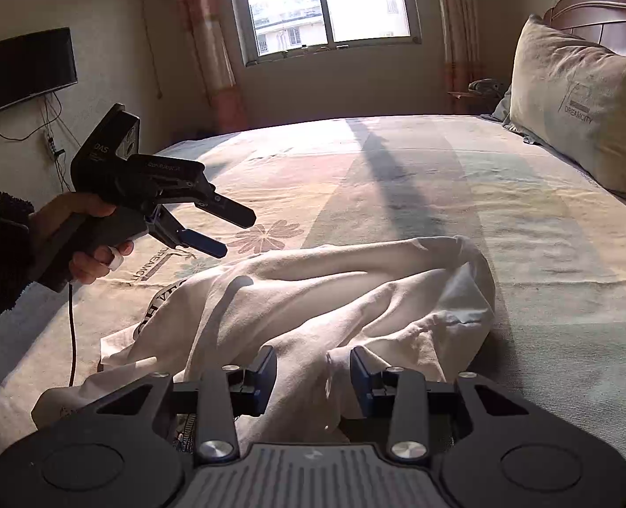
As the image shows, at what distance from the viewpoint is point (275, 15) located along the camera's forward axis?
2206mm

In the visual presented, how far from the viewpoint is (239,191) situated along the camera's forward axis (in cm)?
67.5

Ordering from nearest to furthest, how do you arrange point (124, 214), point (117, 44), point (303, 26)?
point (124, 214)
point (117, 44)
point (303, 26)

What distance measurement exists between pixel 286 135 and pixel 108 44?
6.170 ft

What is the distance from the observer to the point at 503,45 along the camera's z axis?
1691 millimetres

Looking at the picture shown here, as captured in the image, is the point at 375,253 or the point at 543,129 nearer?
the point at 375,253

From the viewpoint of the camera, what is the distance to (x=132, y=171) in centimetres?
24.8

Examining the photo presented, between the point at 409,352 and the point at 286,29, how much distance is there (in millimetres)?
2860

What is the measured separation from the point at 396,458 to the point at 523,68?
107.9 centimetres

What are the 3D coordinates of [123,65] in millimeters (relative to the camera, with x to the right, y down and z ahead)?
(-1441, -1488, 1910)

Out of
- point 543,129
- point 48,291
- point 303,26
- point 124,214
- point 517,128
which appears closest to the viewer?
point 124,214

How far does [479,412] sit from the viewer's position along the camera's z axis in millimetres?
62

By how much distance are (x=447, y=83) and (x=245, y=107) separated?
161.5cm

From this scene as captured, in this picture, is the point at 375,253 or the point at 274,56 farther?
the point at 274,56

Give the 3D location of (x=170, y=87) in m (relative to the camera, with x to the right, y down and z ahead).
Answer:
(-1.211, -1.454, 2.368)

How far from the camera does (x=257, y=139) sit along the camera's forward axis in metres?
1.283

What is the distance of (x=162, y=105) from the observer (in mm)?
2396

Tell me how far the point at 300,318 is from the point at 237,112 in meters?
2.618

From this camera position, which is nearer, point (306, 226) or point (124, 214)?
point (124, 214)

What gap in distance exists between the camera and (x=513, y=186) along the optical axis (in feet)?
1.668

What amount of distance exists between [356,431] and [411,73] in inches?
98.28

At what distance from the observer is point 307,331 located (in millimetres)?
191

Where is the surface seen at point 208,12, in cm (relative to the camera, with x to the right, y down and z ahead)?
(-83.4, -198.8, 203.0)
